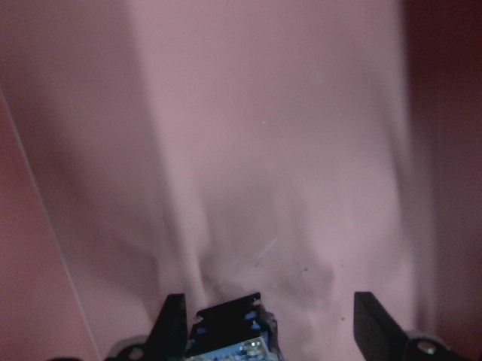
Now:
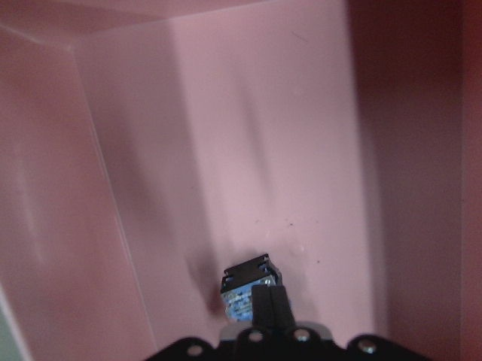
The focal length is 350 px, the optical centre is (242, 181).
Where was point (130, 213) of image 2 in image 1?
[68, 239]
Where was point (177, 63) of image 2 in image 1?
[121, 22]
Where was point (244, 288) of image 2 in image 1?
[220, 353]
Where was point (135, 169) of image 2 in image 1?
[69, 178]
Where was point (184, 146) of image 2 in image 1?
[137, 145]
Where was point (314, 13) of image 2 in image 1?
out of view
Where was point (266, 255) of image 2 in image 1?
[258, 295]
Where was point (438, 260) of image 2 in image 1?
out of view
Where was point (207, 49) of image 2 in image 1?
[165, 0]
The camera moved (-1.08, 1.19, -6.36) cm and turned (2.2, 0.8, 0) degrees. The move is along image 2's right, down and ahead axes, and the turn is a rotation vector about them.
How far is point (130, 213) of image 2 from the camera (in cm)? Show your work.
In image 1: (68, 239)
Lens distortion: small
Without the rotation = (68, 239) rotated by (-2.2, -0.8, 0) degrees = (61, 253)
Parallax in x = 61 - 130 = -69 px
Pixels from centre = 61 - 242 = -181 px
Depth = (focal length × move right - pixels from centre × move ahead) / parallax = (350 × (-1.08) - (-181) × (-6.36)) / (-69) = (-378 - 1151.16) / (-69) = -1529.16 / (-69) = 22.2 cm
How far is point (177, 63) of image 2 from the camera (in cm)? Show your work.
In image 1: (121, 22)
Lens distortion: small
Without the rotation = (121, 22) rotated by (-2.2, -0.8, 0) degrees = (118, 37)
Parallax in x = 118 - 177 = -59 px
Pixels from centre = 118 - 242 = -124 px
Depth = (focal length × move right - pixels from centre × move ahead) / parallax = (350 × (-1.08) - (-124) × (-6.36)) / (-59) = (-378 - 788.64) / (-59) = -1166.64 / (-59) = 19.8 cm
